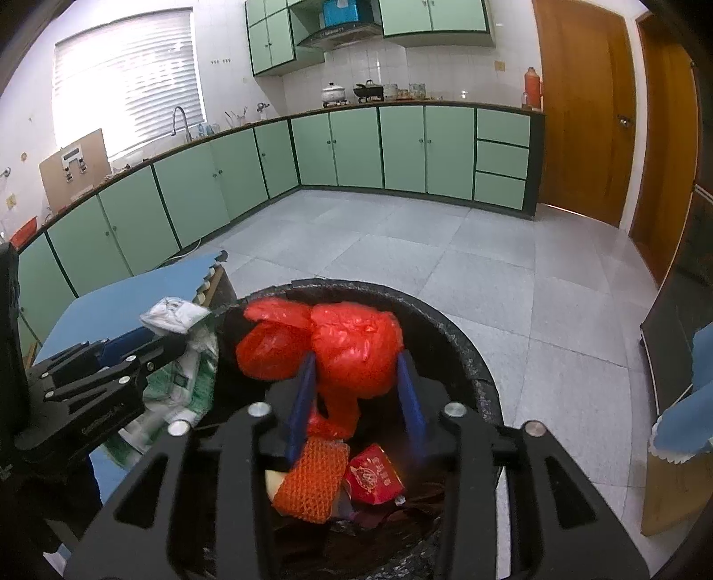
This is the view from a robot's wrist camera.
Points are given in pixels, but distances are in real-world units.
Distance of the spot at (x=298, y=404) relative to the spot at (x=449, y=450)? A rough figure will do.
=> 5 cm.
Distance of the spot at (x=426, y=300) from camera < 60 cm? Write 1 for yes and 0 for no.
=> 0
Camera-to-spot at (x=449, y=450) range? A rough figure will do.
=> 6 cm.
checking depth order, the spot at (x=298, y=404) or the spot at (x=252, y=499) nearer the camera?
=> The spot at (x=252, y=499).
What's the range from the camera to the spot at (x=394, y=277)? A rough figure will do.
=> 116 cm.
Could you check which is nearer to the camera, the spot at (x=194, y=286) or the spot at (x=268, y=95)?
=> The spot at (x=194, y=286).
